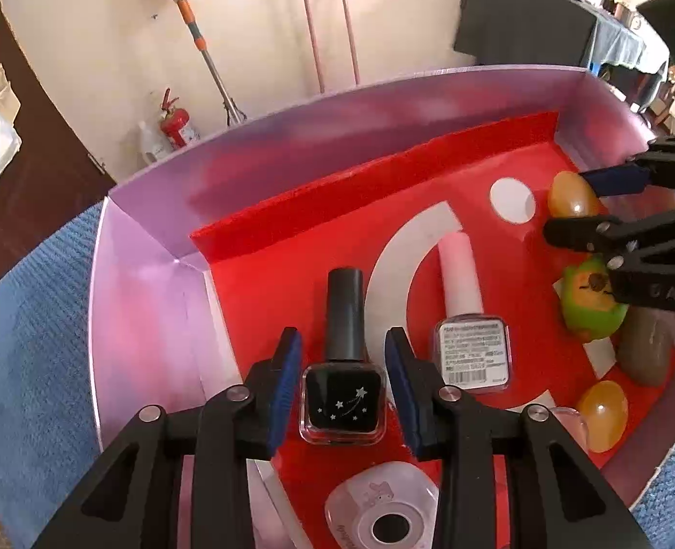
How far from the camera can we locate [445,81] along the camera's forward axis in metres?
0.115

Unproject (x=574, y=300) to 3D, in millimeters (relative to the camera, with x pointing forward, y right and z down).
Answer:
(110, 113, 14)

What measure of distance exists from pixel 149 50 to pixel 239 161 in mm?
1121

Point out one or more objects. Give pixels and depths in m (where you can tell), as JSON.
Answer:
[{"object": "white rounded case", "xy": [383, 524]}, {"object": "pink nail polish bottle", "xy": [471, 334], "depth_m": 0.113}, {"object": "shallow open box", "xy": [151, 291], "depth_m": 0.122}, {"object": "black nail polish bottle", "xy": [343, 363], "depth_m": 0.113}, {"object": "blue woven cloth", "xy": [29, 339]}]

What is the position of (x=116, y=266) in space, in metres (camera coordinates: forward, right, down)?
(0.099, -0.091, -0.002)

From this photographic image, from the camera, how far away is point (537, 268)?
0.457 feet

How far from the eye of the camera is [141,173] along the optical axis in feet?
0.340

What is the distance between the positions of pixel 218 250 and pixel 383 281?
3.35 inches

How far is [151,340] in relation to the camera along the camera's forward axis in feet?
0.358

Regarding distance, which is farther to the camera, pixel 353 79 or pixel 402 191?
pixel 353 79

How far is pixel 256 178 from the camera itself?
13.0cm

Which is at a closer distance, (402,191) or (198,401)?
(198,401)

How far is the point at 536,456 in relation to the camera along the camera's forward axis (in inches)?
1.89

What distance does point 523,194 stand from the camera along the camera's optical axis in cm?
15.5

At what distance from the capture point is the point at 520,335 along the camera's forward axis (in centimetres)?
12.8

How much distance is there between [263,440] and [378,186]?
130 millimetres

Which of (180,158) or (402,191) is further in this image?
(402,191)

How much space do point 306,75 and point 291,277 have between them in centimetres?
122.4
